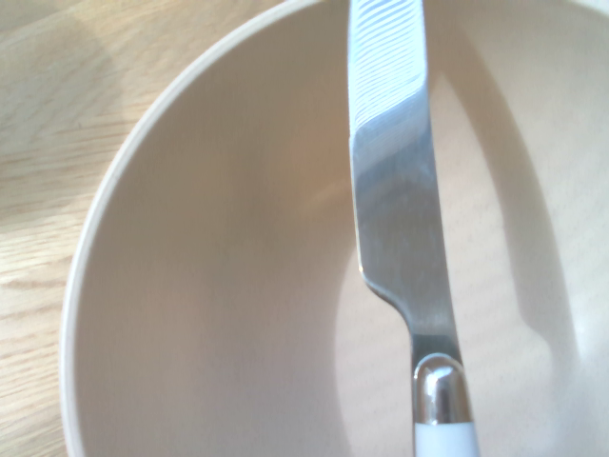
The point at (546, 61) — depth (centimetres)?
Estimated at 15.6 centimetres.

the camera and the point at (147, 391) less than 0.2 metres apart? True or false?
true

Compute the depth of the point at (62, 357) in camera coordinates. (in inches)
4.6 inches, roughly.

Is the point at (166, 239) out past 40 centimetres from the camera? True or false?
false

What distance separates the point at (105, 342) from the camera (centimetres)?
Maybe 12.7 centimetres.

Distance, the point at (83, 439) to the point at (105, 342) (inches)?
About 0.8 inches.

